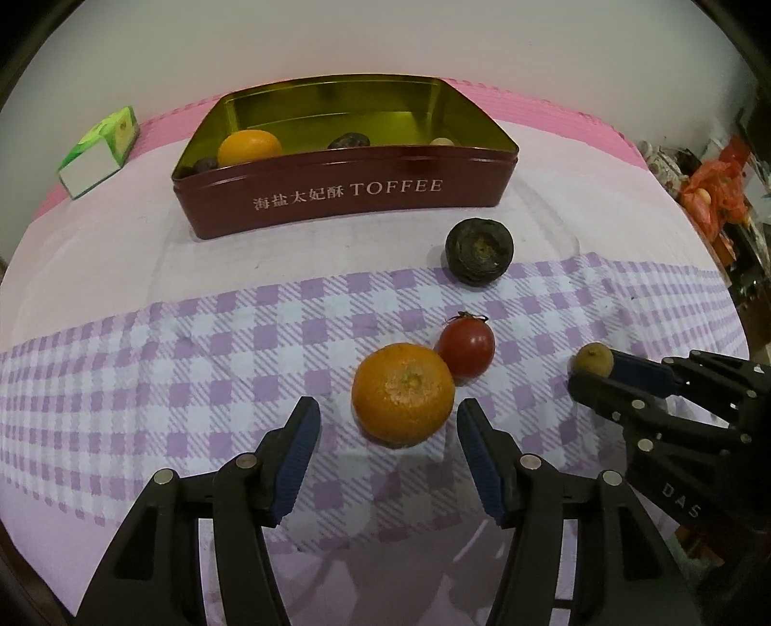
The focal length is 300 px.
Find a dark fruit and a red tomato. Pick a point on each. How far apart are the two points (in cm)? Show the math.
Dark fruit: pixel (478, 251), depth ≈ 15.6 cm
Red tomato: pixel (466, 347), depth ≈ 12.8 cm
Gap across the image ≈ 5.4 cm
Depth gap = 15.6 - 12.8 = 2.8 cm
Straight-line distance = √(gap across the image² + depth gap²) = √(5.4² + 2.8²) = 6.1 cm
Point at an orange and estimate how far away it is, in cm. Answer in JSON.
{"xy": [403, 393], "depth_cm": 10.8}
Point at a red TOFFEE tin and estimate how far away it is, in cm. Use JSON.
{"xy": [347, 193], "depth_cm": 17.3}
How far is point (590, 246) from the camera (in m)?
0.206
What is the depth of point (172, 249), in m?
0.166
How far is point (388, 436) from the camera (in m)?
0.110
